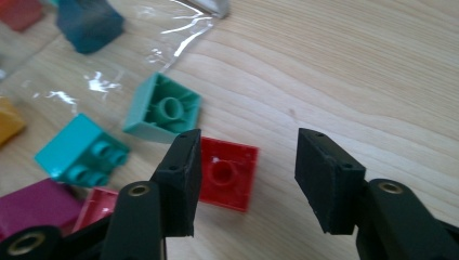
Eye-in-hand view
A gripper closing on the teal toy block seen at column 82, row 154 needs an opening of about 3 centimeters.
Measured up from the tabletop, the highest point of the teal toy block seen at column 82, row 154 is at 3 centimeters.
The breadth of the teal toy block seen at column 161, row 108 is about 4 centimeters.
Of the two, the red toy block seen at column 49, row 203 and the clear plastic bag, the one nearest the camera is the red toy block.
